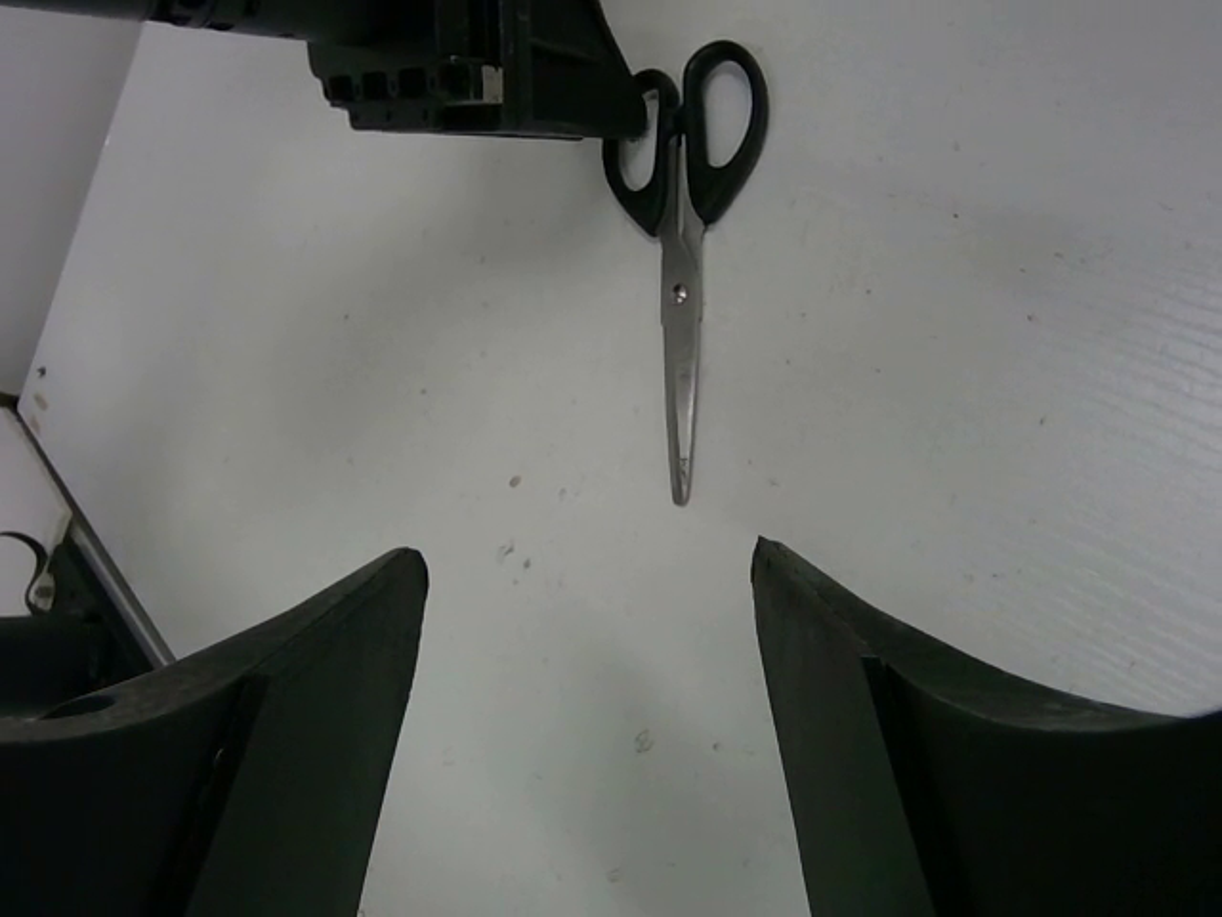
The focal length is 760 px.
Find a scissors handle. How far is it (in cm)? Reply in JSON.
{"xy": [715, 186], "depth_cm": 25.6}
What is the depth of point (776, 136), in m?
0.248
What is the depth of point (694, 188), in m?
0.261
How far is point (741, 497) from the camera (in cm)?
24.0
